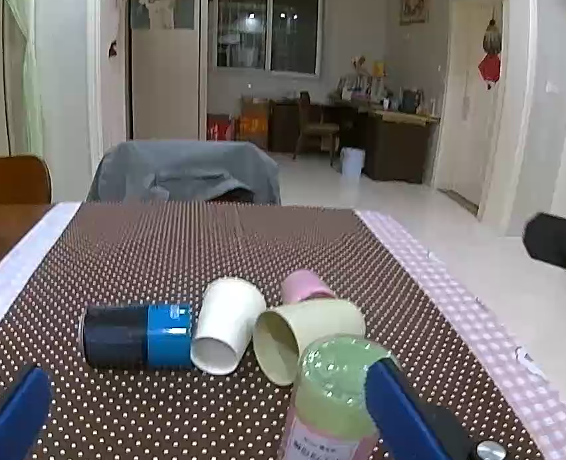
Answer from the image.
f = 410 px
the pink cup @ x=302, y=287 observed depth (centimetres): 48.2
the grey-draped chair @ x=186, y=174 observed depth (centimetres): 107.8
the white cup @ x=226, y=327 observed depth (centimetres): 39.0
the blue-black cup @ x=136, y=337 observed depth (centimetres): 36.1
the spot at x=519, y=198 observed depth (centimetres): 305.3
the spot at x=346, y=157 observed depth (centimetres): 414.5
